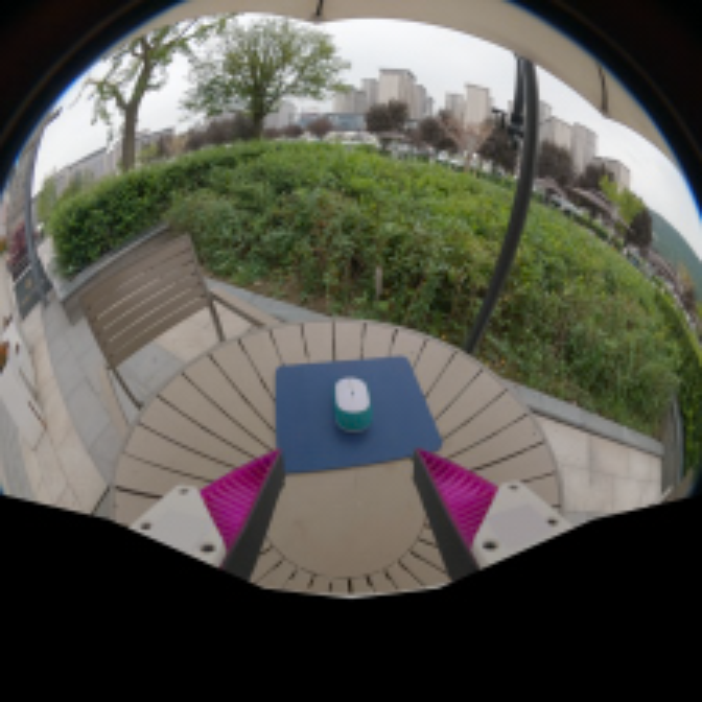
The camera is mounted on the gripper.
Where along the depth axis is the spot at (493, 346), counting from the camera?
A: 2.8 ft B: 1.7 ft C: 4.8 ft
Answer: C: 4.8 ft
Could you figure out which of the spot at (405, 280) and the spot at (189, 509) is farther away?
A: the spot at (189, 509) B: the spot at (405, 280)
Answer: B: the spot at (405, 280)
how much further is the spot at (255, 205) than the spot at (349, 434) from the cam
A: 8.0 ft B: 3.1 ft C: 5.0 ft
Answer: C: 5.0 ft
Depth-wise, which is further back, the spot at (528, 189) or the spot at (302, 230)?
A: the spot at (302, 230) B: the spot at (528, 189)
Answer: A: the spot at (302, 230)
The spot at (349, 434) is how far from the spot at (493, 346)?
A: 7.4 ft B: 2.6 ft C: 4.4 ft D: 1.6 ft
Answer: C: 4.4 ft
